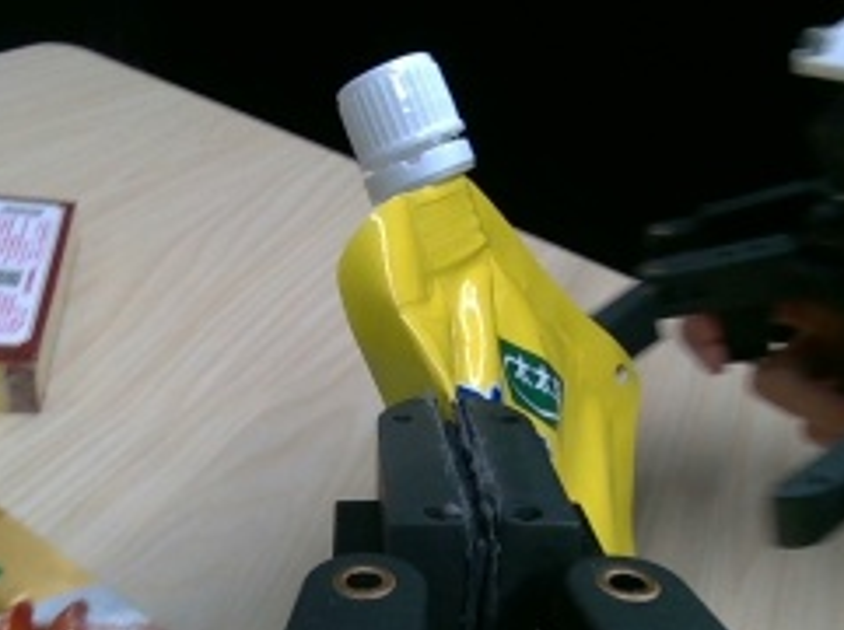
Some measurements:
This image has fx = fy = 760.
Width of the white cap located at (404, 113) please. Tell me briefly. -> That'd be about 17 millimetres.
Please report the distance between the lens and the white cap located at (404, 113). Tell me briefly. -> I'd say 115 millimetres.
